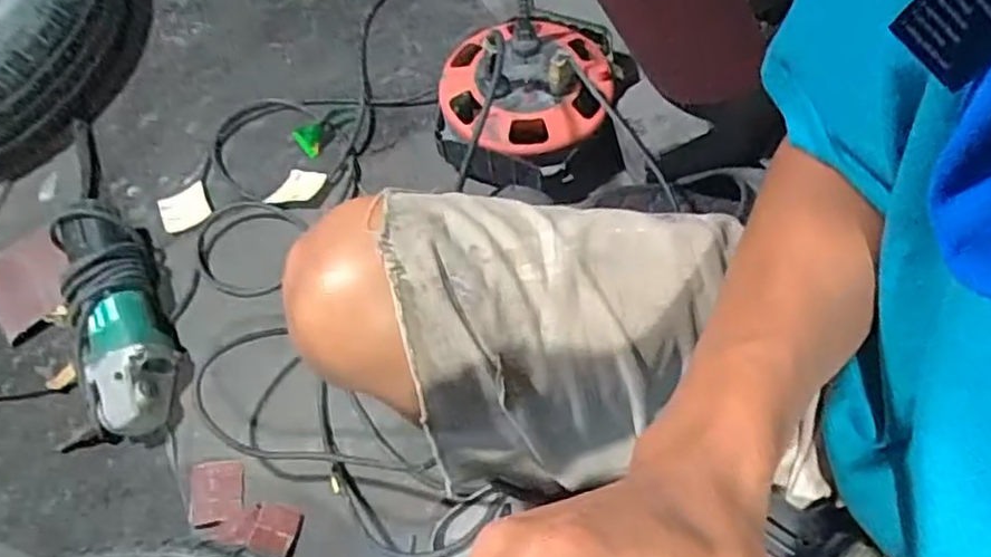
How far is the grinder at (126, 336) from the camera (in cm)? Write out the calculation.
Edge pixels: (95, 202), (142, 441)
Real size ≈ 26.3 cm
Apparent size = √((142 − 95)² + (441 − 202)²) = 244 px
Focal length ≈ 740 px
Distance = focal length × real size ÷ apparent size = 740 × 26.3 ÷ 244 = 79.8 cm
